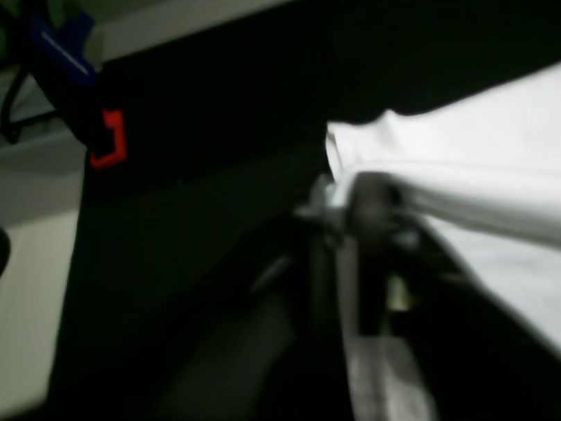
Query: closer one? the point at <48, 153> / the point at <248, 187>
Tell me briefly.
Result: The point at <248, 187>, it seems.
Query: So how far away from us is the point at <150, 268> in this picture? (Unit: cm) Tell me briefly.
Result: It's roughly 27.9 cm from the lens.
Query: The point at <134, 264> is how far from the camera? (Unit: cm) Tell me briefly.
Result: Roughly 28.7 cm.
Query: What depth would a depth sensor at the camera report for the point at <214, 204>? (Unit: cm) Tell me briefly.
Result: Its depth is about 28.0 cm.
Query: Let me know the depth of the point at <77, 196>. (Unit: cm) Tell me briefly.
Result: It's roughly 34.4 cm from the lens.
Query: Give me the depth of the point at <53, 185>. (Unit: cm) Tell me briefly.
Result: 36.2 cm from the camera.
